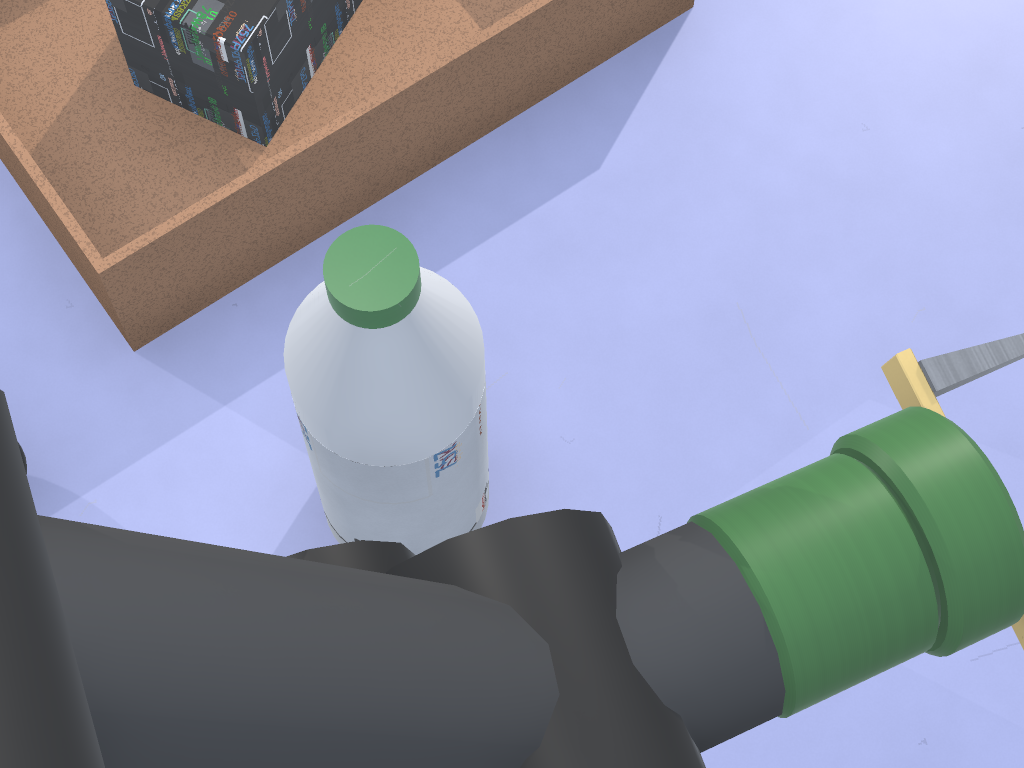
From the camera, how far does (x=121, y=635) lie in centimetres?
42.9

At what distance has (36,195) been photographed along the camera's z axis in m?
0.782

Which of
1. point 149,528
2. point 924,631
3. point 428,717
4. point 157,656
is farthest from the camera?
point 149,528

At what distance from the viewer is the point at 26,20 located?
34.12 inches

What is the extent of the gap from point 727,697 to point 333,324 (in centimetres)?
17.1

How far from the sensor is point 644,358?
0.804 meters

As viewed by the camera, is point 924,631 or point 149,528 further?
point 149,528

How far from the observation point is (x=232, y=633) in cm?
45.5

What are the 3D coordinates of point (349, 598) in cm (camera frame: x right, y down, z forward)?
(-4.3, 5.6, 49.6)

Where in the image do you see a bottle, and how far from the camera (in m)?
(391, 394), 0.618 m

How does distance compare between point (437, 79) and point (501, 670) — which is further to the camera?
point (437, 79)

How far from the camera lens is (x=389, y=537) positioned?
723 mm

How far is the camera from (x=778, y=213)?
0.831 m

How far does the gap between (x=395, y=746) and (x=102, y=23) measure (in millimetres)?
479

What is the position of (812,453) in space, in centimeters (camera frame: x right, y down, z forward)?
(12.5, 2.9, 78.7)

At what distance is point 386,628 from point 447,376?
146mm

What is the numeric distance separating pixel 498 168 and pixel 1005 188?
0.224m

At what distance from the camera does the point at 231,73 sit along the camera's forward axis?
2.599ft
